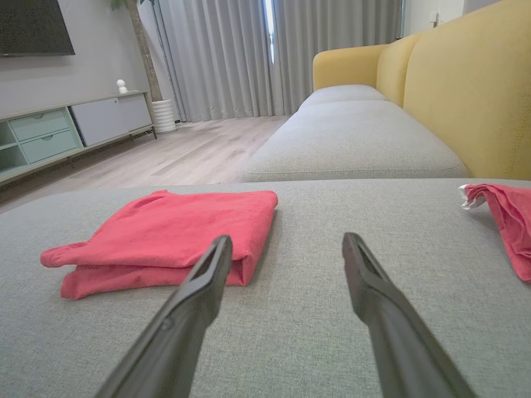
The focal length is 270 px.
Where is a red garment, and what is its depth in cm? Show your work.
Pixel: (141, 252)
Edge pixels: (45, 250), (268, 232)
Size in pixels = sqrt((268 - 45)^2 + (250 - 232)^2) = 224 px
True size: about 22.2 cm
Depth = focal length * true size / size in pixels = 270 * 22.2 / 224 = 26.8 cm
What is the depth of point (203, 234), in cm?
26.4
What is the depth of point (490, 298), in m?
0.21
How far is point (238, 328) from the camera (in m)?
0.21
